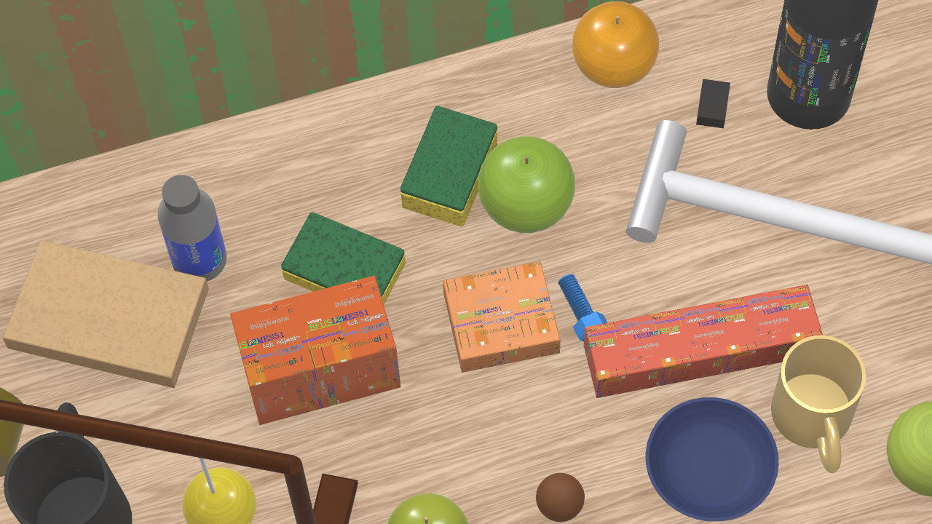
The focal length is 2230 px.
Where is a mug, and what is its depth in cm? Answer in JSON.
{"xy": [818, 395], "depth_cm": 186.7}
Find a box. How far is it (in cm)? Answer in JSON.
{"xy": [317, 349], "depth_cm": 180.7}
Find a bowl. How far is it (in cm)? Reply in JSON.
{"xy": [712, 459], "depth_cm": 184.3}
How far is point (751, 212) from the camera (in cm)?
192.7
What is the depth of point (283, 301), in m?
1.826
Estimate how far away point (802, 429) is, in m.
1.820
